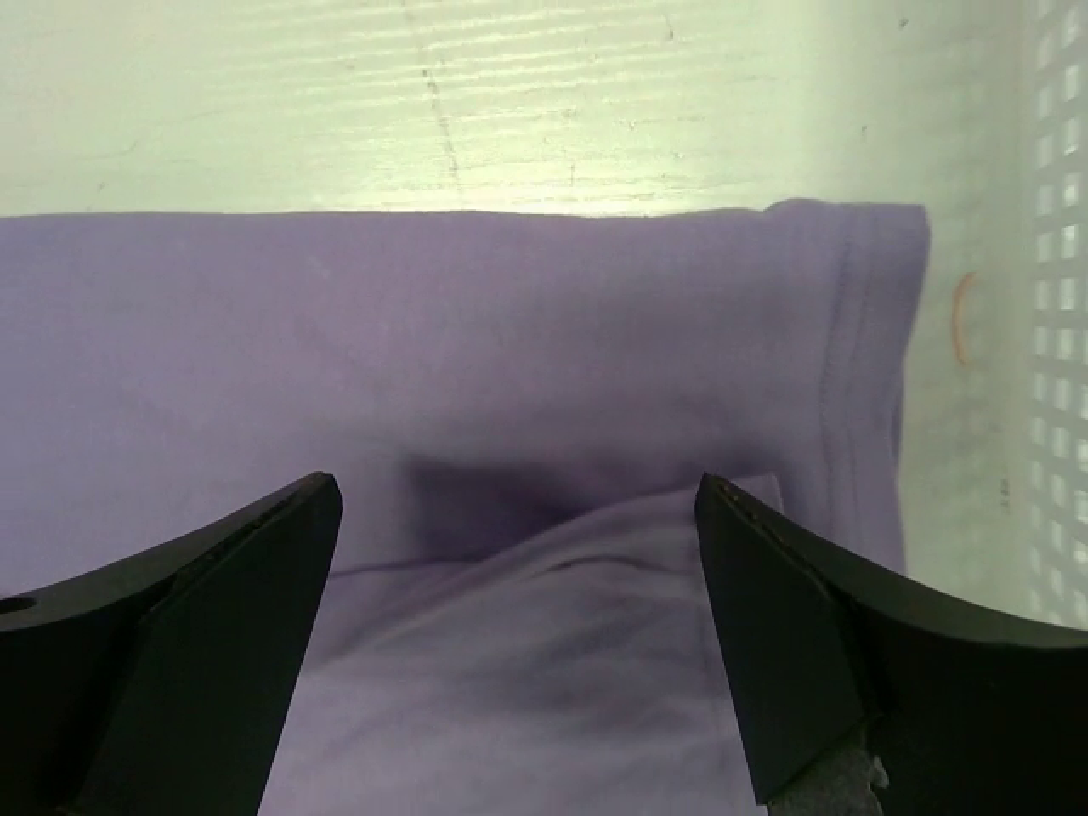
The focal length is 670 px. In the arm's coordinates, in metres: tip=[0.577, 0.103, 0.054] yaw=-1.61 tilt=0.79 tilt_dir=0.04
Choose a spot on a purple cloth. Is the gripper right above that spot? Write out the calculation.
Purple cloth: at (500, 378)
Spot straight below the gripper: (531, 465)
Error right in the image ≈ -0.009 m
Error up in the image ≈ 0.024 m
Image right, in the arm's axes = (cos(yaw), sin(yaw)) = (cos(-1.61), sin(-1.61)) = (-0.039, -0.999)
Image up, in the arm's axes = (-sin(yaw), cos(yaw)) = (0.999, -0.039)
Move = error right × image right + error up × image up = -0.009 × (-0.039, -0.999) + 0.024 × (0.999, -0.039) = (0.024, 0.008) m
Goal = tip + move = (0.577, 0.103) + (0.024, 0.008) = (0.601, 0.111) m
Distance to move = √(0.024² + 0.008²) = 0.025 m
Lined up (within 0.02 m)? 0.025 ≥ 0.02, so no
